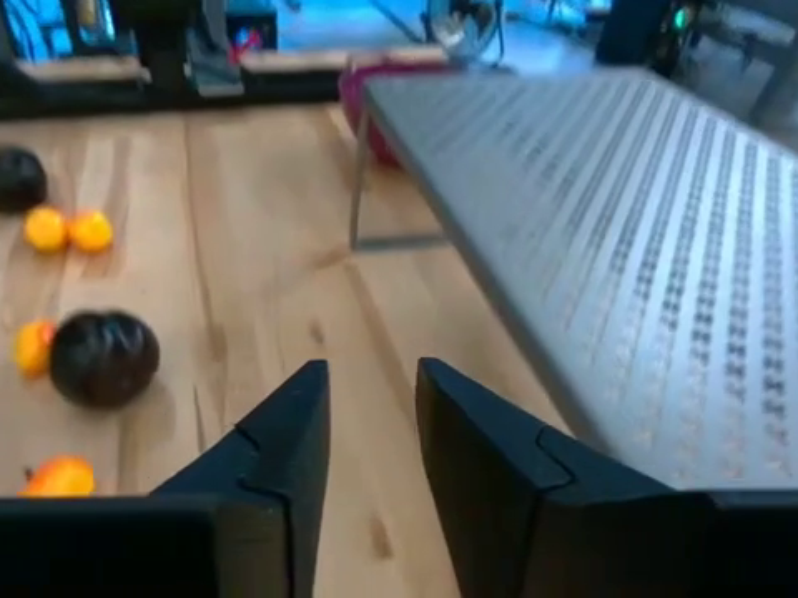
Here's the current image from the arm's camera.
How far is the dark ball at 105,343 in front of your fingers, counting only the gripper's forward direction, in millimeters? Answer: Roughly 167 millimeters.
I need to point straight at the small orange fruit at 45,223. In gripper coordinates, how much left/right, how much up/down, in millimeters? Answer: Move the gripper 233 millimeters to the left and 36 millimeters down.
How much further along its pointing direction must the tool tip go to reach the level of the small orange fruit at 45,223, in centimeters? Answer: Around 31.3 centimeters to go.
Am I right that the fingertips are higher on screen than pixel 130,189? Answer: No.
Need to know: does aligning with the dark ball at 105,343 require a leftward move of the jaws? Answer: Yes.
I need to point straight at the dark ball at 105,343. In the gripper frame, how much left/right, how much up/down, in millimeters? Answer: The alignment correction needed for the dark ball at 105,343 in the gripper frame is 133 millimeters to the left and 69 millimeters down.
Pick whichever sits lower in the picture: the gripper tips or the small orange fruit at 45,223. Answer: The gripper tips are lower in the picture.
